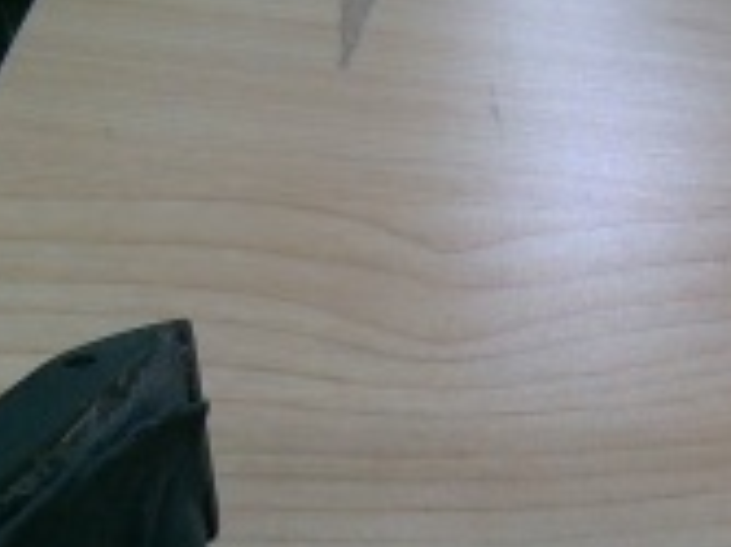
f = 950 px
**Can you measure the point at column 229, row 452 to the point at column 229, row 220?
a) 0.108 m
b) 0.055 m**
b) 0.055 m

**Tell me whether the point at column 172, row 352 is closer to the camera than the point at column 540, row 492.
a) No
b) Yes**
b) Yes

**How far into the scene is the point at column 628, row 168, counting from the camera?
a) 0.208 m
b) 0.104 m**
a) 0.208 m

